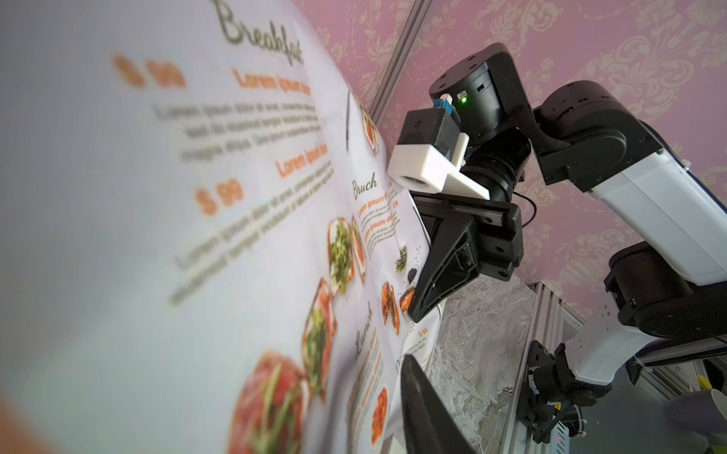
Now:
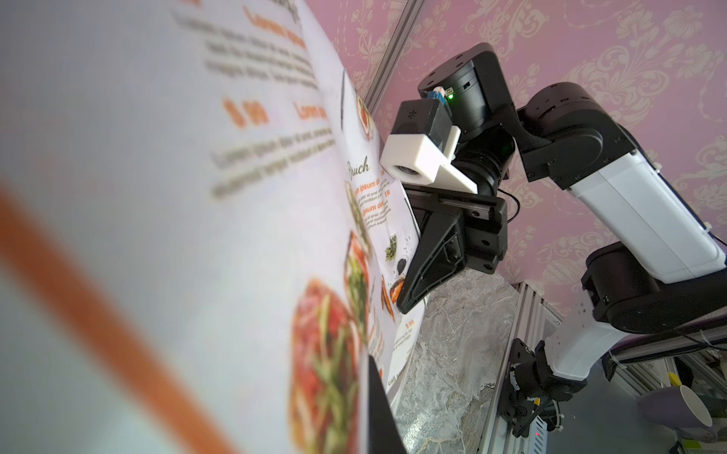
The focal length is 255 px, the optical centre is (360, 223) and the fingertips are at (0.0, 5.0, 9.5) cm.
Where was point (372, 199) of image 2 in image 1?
[381, 214]
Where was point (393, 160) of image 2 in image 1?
[400, 171]
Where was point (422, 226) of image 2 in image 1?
[432, 234]
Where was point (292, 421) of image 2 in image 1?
out of view
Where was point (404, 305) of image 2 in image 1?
[416, 314]
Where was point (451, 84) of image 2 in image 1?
[465, 87]
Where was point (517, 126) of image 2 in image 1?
[534, 128]
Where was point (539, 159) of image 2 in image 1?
[558, 162]
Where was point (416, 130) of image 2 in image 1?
[422, 140]
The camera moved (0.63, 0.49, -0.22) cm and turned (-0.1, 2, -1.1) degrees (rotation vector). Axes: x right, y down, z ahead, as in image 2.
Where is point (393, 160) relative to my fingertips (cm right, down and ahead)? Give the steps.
Match in image 1: (400, 171)
Lens distortion: small, but non-square pixels can throw off triangulation
Depth by eye ≈ 17.0 cm
Right of the camera ≈ 2.2 cm
Down from the camera ≈ -3.9 cm
From the fingertips = (right, down, depth) - fingertips = (2.2, -3.9, 17.0) - (0.0, 5.0, 9.5) = (2.2, -8.9, 7.5) cm
If I closed now, would that point be between the fingertips? no
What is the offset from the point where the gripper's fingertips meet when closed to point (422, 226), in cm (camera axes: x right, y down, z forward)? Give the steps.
Match in image 1: (432, 234)
Lens distortion: small
Without the rotation = (432, 234) rotated by (0.1, -2, 1.1) degrees = (422, 235)
Parallax in y = 235 - 226 = 9 px, too small to triangulate
Depth by eye ≈ 21.7 cm
Right of the camera = (x - centre x) × depth / focal length = (422 - 360) × 21.7 / 255 = 5.3 cm
Down from the camera = (y - centre y) × depth / focal length = (226 - 223) × 21.7 / 255 = 0.3 cm
From the fingertips = (right, down, depth) - fingertips = (5.3, 0.3, 21.7) - (0.0, 5.0, 9.5) = (5.3, -4.7, 12.2) cm
If I closed now, would that point be between the fingertips? no
